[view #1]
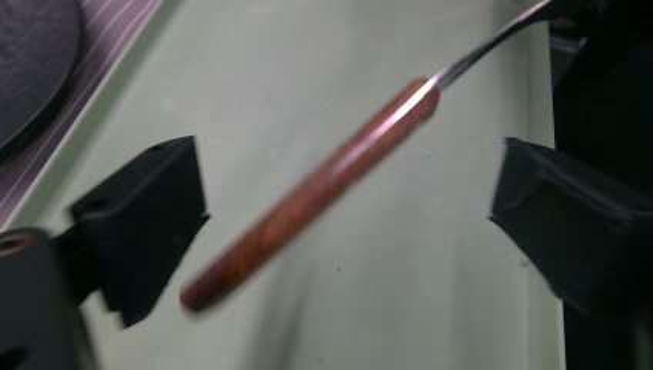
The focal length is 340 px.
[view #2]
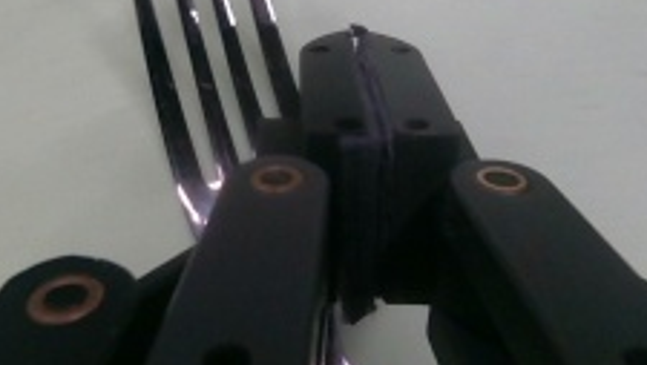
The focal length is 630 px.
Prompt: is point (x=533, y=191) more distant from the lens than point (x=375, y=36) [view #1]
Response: No

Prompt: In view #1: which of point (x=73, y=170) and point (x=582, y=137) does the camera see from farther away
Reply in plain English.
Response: It's point (x=582, y=137).

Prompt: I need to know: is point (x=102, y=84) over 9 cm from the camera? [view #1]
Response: Yes

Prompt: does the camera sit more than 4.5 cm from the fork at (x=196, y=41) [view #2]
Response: Yes

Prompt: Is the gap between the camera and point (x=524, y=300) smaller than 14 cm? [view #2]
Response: Yes

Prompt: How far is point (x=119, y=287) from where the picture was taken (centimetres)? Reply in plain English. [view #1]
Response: I'd say 6.6 cm.

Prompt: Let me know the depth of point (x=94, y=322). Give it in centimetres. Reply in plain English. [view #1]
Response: 15.2 cm.

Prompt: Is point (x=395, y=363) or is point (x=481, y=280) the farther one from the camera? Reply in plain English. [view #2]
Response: Probably point (x=395, y=363).

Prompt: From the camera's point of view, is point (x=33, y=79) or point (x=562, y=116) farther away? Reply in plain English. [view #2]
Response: Point (x=562, y=116) lies farther out.

